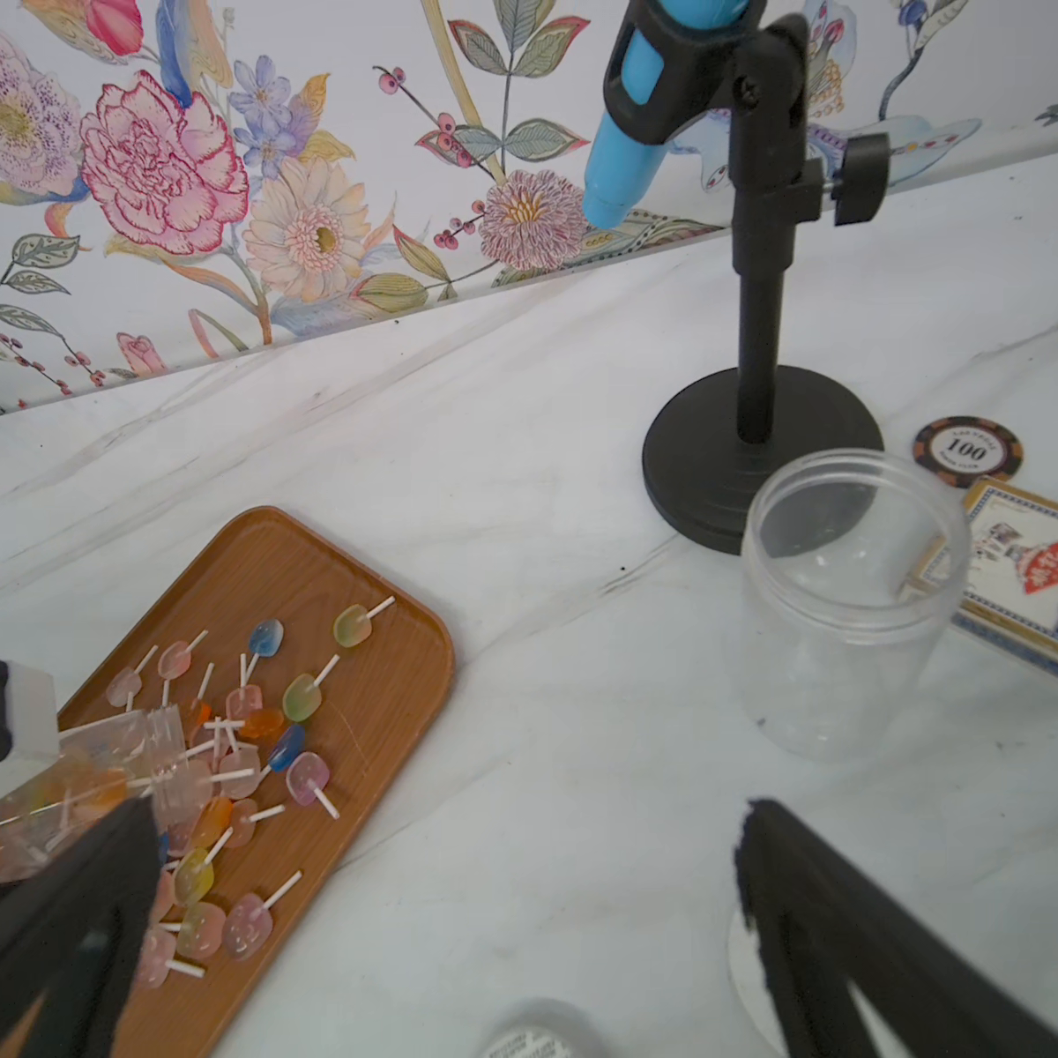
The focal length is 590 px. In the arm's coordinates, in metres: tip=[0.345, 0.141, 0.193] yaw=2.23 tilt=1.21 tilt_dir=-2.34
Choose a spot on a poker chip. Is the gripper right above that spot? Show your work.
Poker chip: pixel (964, 446)
Spot straight below the gripper: (620, 968)
Error right in the image ≈ 0.195 m
Error up in the image ≈ 0.182 m
Image right, in the arm's axes = (cos(yaw), sin(yaw)) = (cos(2.23), sin(2.23)) = (-0.612, 0.790)
Image up, in the arm's axes = (-sin(yaw), cos(yaw)) = (-0.790, -0.612)
Move = error right · image right + error up · image up = 0.195 · (-0.612, 0.790) + 0.182 · (-0.790, -0.612) = (-0.263, 0.043) m
Goal = tip + move = (0.345, 0.141) + (-0.263, 0.043) = (0.082, 0.184) m
Distance to move = √((-0.263)² + 0.043²) = 0.266 m
Lined up (within 0.02 m)? 0.266 ≥ 0.02, so no
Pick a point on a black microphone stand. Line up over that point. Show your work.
Black microphone stand: pixel (746, 420)
Spot straight below the gripper: (620, 968)
Error right in the image ≈ 0.104 m
Error up in the image ≈ 0.198 m
Image right, in the arm's axes = (cos(yaw), sin(yaw)) = (cos(2.23), sin(2.23)) = (-0.612, 0.790)
Image up, in the arm's axes = (-sin(yaw), cos(yaw)) = (-0.790, -0.612)
Move = error right · image right + error up · image up = 0.104 · (-0.612, 0.790) + 0.198 · (-0.790, -0.612) = (-0.220, -0.039) m
Goal = tip + move = (0.345, 0.141) + (-0.220, -0.039) = (0.125, 0.102) m
Distance to move = √((-0.220)² + (-0.039)²) = 0.223 m
Lined up before moving (within 0.02 m)? 0.223 ≥ 0.02, so no
